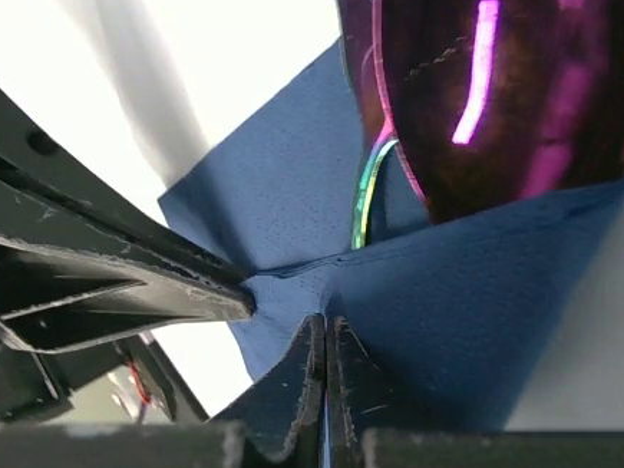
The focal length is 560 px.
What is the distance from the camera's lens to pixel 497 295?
0.096 metres

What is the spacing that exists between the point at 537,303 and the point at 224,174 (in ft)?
0.382

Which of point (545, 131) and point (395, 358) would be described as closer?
point (545, 131)

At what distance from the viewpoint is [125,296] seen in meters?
0.199

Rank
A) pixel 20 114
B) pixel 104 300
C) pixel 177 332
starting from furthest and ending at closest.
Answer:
1. pixel 177 332
2. pixel 104 300
3. pixel 20 114

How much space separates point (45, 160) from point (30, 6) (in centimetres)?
17.1

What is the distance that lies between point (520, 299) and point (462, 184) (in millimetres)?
22

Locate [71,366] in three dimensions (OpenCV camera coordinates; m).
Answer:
(-0.215, 0.119, 0.500)

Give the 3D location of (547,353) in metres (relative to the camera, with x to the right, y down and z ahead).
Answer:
(0.043, 0.022, 0.099)

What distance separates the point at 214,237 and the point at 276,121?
0.078 m

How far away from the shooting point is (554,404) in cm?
10.3

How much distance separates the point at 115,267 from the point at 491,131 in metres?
0.136

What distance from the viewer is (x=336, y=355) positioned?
0.111 meters

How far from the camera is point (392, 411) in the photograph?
8.3cm

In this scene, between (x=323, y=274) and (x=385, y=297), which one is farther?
(x=323, y=274)

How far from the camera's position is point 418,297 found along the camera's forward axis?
0.375ft

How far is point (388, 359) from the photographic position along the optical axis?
12.8 centimetres

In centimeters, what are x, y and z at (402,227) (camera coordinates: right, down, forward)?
(1.9, -0.1, 11.6)

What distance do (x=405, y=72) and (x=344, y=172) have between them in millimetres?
39

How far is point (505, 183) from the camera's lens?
0.283 ft

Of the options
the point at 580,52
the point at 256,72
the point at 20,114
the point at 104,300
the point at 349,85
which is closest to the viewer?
the point at 580,52

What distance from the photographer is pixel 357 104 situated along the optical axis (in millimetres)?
112

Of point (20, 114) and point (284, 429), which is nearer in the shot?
point (284, 429)
